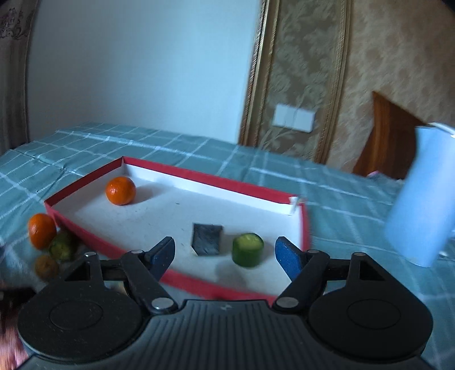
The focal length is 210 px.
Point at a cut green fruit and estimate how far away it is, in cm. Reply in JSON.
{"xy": [247, 246], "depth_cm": 20.7}
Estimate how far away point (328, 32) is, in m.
0.638
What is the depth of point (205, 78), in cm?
80.7
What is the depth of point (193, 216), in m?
0.285
